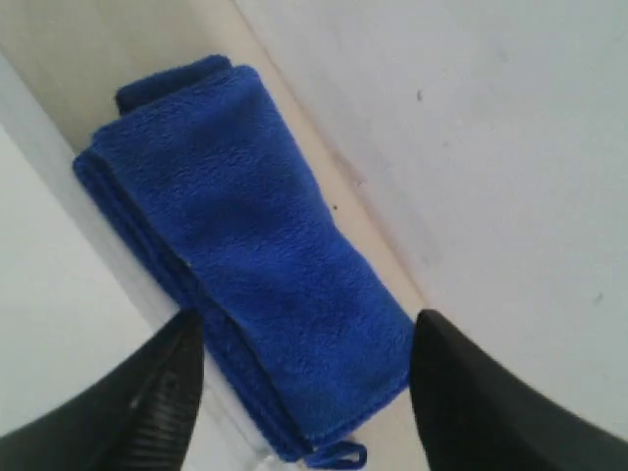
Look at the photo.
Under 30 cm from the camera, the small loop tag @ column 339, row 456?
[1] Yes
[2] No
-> [1] Yes
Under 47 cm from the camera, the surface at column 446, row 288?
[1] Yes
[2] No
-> [1] Yes
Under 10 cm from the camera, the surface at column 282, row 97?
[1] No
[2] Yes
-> [1] No
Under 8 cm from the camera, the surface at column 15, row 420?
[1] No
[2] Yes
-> [1] No
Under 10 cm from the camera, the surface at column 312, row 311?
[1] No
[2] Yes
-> [1] No
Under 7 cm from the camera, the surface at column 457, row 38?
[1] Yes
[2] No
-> [2] No
